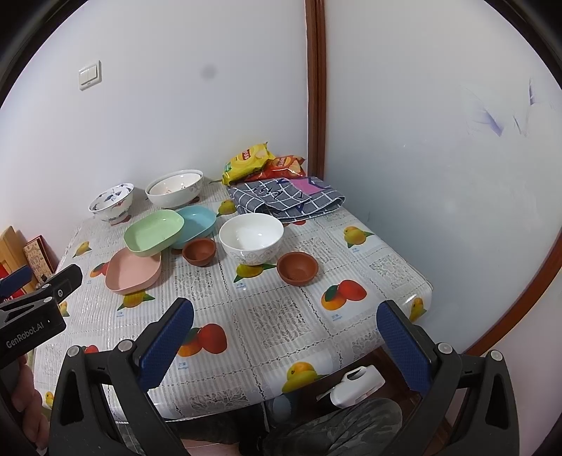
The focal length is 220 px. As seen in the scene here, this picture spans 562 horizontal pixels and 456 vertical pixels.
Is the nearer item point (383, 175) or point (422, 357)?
point (422, 357)

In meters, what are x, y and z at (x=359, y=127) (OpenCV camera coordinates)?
(0.231, -0.350, 0.590)

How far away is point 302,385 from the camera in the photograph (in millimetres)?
259

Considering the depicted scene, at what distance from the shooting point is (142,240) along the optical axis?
420 millimetres

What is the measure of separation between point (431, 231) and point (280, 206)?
0.394 m

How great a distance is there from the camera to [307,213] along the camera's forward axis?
1.726ft

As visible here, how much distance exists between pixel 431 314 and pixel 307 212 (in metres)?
0.464

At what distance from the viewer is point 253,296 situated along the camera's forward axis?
35.3 cm

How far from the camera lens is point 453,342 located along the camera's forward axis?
0.413 metres

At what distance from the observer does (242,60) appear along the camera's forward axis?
1.784 feet

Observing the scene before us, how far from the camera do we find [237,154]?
739mm

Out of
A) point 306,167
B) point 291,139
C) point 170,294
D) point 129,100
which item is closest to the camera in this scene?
point 170,294

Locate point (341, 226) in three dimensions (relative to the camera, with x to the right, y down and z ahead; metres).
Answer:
(0.137, -0.032, 0.514)

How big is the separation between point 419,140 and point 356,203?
0.340 meters

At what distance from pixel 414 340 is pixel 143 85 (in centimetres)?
84.4

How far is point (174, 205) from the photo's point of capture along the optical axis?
1.865ft

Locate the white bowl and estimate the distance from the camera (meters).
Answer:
(250, 237), 0.450 meters

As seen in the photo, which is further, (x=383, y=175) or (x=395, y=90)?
(x=383, y=175)
